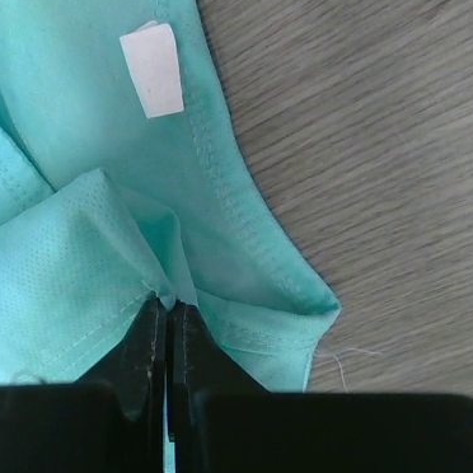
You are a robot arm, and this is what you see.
[request] How far in the gripper's pointing direction does the small white label located at (150, 50) lie beyond the fingertips (m)?
[reply] 0.059
[request] Estimate the left/right move needed to align the gripper with the small white label located at (150, 50). [m] Count left as positive.
[reply] 0.007
